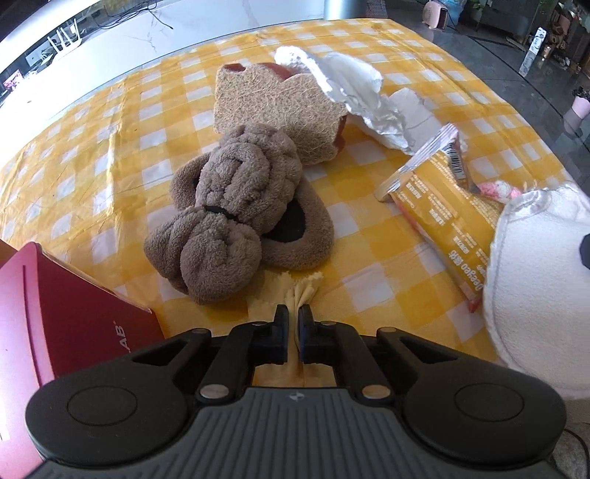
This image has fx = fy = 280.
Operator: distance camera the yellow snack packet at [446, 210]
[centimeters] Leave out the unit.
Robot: 16.5
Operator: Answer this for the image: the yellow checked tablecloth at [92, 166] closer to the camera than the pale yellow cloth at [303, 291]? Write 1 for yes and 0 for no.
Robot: 0
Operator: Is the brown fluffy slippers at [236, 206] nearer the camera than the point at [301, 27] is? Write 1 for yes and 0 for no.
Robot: 1
